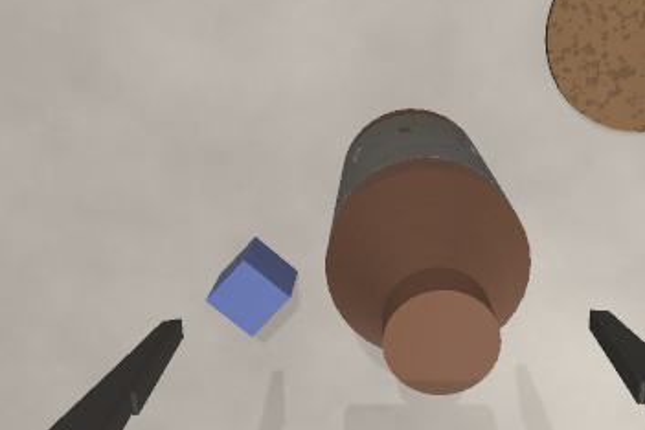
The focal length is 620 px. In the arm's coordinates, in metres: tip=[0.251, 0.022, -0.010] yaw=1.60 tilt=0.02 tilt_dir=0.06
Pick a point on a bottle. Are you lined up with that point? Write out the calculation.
Bottle: pixel (425, 250)
Where the gripper would land: (384, 285)
Gap right in the picture: about 0.012 m
Gap up in the picture: about 0.010 m
Picture right, in the arm's axes = (cos(yaw), sin(yaw)) = (cos(1.60), sin(1.60)) = (-0.029, 1.000)
Picture up, in the arm's axes = (-sin(yaw), cos(yaw)) = (-1.000, -0.029)
Move = gap right * picture right + gap up * picture up = 0.012 * (-0.029, 1.000) + 0.010 * (-1.000, -0.029) = (-0.010, 0.012) m
Goal = tip + move = (0.251, 0.022) + (-0.010, 0.012) = (0.241, 0.034) m
Length of the move = sqrt((-0.010)^2 + 0.012^2) = 0.016 m
Lined up (within 0.02 m)? 0.016 < 0.02, so yes
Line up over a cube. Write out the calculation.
Cube: pixel (252, 287)
Where the gripper would land: (384, 285)
Gap right in the picture: about -0.059 m
Gap up in the picture: about -0.049 m
Picture right, in the arm's axes = (cos(yaw), sin(yaw)) = (cos(1.60), sin(1.60)) = (-0.029, 1.000)
Picture up, in the arm's axes = (-sin(yaw), cos(yaw)) = (-1.000, -0.029)
Move = gap right * picture right + gap up * picture up = -0.059 * (-0.029, 1.000) + (-0.049) * (-1.000, -0.029) = (0.051, -0.058) m
Goal = tip + move = (0.251, 0.022) + (0.051, -0.058) = (0.302, -0.036) m
Length of the move = sqrt(0.051^2 + (-0.058)^2) = 0.077 m
Lined up to begin with (within 0.02 m)? 0.077 >= 0.02, so no
